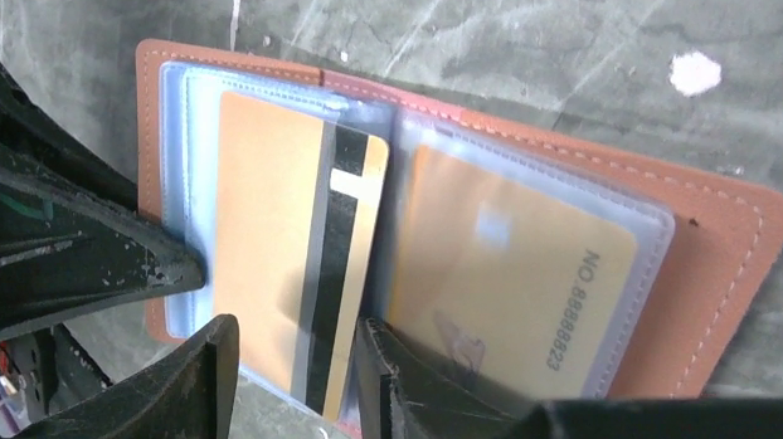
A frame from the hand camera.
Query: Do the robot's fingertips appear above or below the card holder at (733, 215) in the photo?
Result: below
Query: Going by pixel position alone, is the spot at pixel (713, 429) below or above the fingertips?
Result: below
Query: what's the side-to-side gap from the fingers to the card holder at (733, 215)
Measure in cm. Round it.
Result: right 7
